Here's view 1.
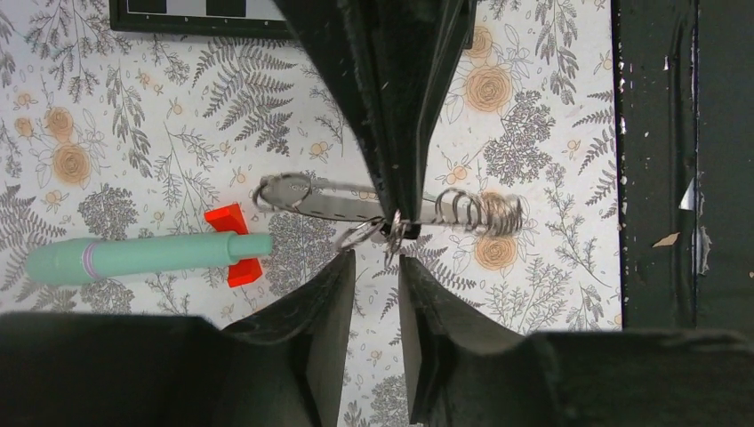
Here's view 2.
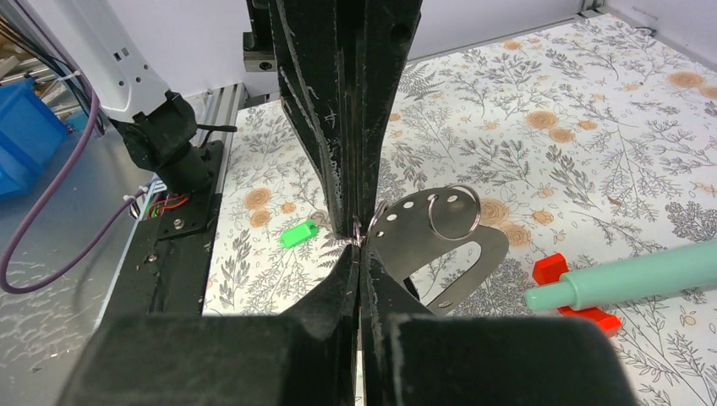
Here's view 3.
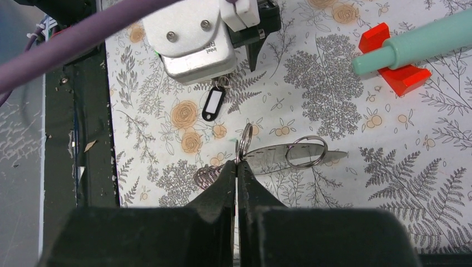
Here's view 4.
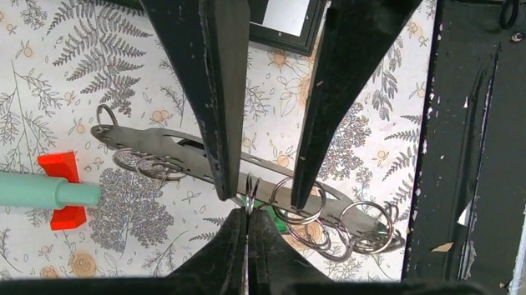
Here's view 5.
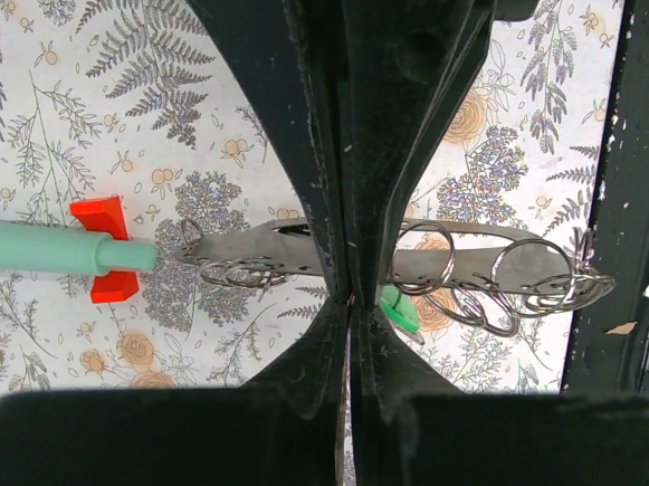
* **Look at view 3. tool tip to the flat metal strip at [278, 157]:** 5.0 inches.
